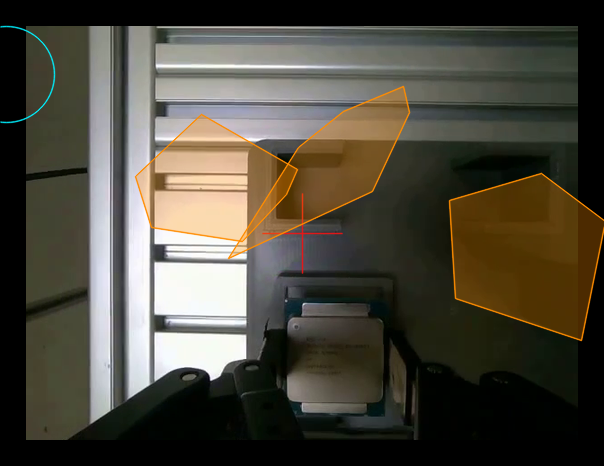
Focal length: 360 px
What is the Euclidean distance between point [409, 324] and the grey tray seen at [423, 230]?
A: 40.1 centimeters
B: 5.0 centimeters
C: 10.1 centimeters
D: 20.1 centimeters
B: 5.0 centimeters
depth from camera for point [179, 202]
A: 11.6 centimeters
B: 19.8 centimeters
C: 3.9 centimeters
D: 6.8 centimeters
B: 19.8 centimeters
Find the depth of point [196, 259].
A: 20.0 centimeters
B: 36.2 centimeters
A: 20.0 centimeters
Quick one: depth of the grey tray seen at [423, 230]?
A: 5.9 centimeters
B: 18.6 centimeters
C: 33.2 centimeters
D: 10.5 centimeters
B: 18.6 centimeters
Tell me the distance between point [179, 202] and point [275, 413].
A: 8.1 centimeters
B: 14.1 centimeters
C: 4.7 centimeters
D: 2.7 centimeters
B: 14.1 centimeters
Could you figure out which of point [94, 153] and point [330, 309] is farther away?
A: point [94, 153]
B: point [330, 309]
A: point [94, 153]
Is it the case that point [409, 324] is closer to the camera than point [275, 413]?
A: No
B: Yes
A: No
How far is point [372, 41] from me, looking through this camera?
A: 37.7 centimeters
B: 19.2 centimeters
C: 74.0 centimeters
B: 19.2 centimeters
